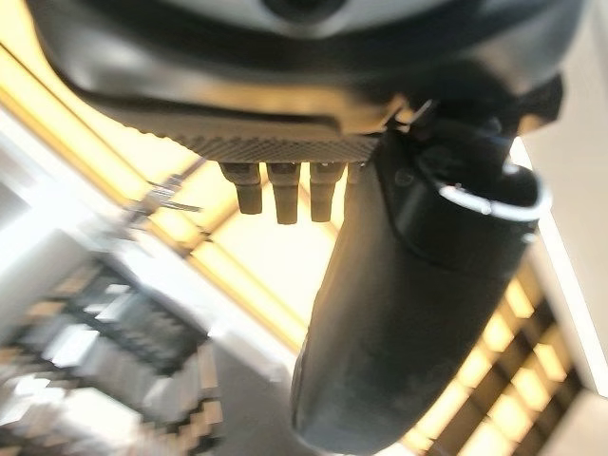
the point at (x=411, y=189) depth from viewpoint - 1.9 in.
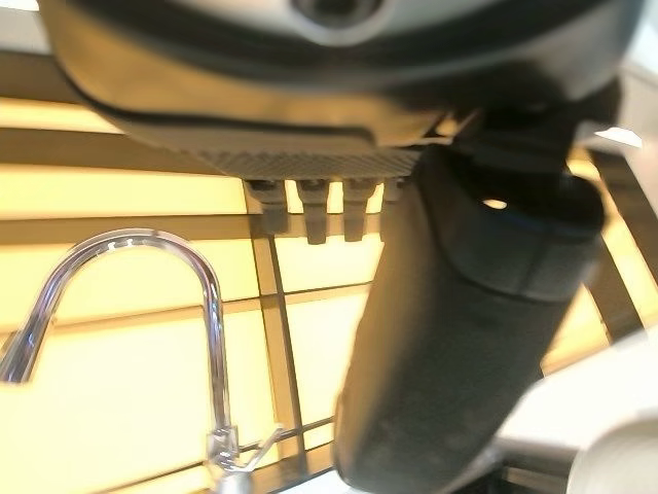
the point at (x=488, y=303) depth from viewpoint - 2.4 in.
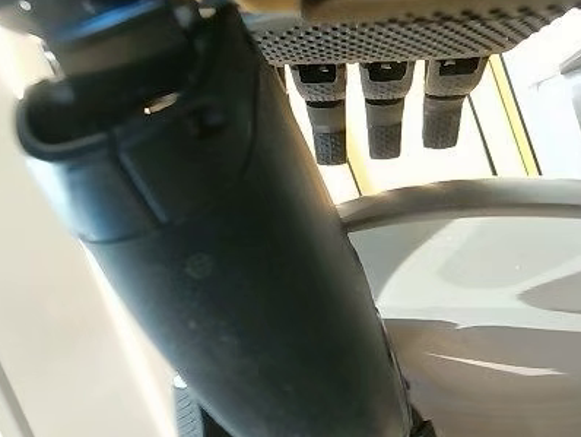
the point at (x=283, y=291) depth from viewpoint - 2.8 in.
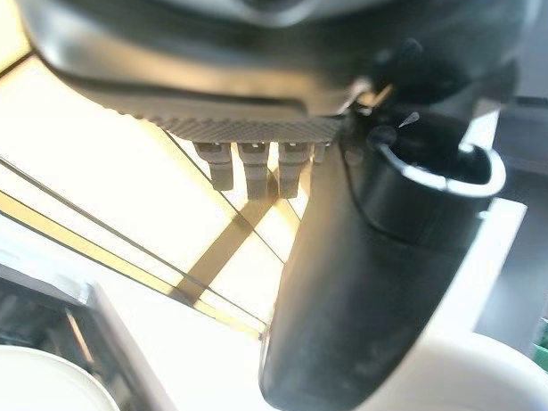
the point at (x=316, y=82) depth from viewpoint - 2.0 in.
